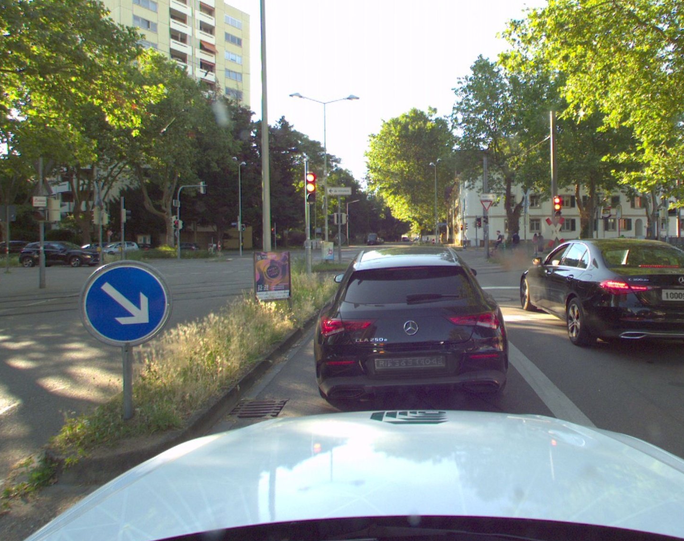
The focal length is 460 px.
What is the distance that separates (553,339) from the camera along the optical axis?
628 centimetres

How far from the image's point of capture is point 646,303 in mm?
4911

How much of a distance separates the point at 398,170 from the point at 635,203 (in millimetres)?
31697

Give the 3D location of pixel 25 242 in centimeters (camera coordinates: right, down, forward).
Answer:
(-4165, -403, 6804)

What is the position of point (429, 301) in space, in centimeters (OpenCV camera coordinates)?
(74, 25, 376)

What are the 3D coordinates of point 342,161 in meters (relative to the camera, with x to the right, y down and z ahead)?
(0.48, -15.85, 67.16)

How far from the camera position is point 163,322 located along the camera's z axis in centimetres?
402

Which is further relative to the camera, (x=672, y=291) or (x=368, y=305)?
(x=672, y=291)

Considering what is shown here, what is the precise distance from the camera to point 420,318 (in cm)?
368

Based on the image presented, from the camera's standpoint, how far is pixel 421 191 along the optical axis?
2377 inches

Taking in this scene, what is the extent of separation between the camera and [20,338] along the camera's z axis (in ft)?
29.0

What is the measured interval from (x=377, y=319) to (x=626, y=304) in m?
3.26

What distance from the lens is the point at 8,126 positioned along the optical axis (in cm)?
1689

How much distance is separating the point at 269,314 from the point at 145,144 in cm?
4256

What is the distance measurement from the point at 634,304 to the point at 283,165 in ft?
193

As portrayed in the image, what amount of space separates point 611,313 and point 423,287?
2664mm

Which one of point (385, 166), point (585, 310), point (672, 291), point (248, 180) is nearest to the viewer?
point (672, 291)

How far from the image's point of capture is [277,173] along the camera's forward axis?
57632 millimetres

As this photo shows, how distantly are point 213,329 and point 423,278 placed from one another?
3312 millimetres

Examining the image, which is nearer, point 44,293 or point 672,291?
point 672,291

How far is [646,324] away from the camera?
493cm

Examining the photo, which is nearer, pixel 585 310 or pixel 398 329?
pixel 398 329

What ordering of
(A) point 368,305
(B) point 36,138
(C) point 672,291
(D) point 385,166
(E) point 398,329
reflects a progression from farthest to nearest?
1. (D) point 385,166
2. (B) point 36,138
3. (C) point 672,291
4. (A) point 368,305
5. (E) point 398,329
